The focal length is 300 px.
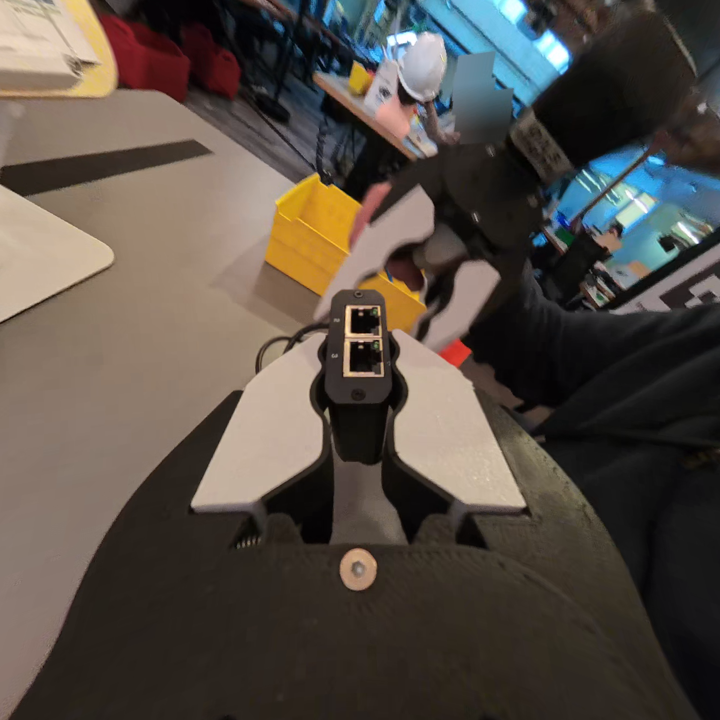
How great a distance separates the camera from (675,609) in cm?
22.1

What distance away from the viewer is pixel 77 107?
493 mm

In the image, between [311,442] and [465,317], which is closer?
[311,442]

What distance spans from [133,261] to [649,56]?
18.38 inches

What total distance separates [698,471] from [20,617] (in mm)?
516

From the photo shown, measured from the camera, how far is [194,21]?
8.325 feet

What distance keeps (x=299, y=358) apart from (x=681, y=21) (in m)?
7.464

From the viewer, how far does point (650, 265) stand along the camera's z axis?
295.3 centimetres

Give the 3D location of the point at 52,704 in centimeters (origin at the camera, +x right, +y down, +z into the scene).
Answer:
(-4.0, 4.5, 4.0)

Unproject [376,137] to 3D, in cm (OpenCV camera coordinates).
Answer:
(8.7, -116.1, 157.9)

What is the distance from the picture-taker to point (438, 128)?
1872 mm

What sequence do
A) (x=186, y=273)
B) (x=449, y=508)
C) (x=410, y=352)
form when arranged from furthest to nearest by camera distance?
(x=186, y=273) → (x=410, y=352) → (x=449, y=508)

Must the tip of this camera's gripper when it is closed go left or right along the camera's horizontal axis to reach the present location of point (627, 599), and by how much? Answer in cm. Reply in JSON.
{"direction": "right", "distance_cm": 4.3}

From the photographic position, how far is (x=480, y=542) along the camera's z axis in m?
0.057

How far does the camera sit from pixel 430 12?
16.038 ft

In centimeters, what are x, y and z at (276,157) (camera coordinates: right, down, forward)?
(-72.2, -174.2, 260.2)

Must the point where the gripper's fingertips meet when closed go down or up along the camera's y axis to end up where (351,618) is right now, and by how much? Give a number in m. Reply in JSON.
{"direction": "down", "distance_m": 0.048}

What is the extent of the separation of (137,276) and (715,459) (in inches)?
24.33

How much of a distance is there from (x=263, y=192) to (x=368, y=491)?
25.02 inches

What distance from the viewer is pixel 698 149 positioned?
4427mm

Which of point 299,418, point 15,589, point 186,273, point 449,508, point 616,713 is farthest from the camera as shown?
point 186,273

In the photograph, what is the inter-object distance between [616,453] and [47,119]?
0.869 meters

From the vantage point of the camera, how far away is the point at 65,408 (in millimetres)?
252

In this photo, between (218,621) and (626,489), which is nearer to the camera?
(218,621)

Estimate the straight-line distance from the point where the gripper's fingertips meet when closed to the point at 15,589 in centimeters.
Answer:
26.5

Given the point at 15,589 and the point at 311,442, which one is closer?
the point at 311,442

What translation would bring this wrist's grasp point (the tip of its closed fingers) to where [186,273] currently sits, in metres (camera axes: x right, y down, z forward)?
(-0.234, -0.106, 0.263)
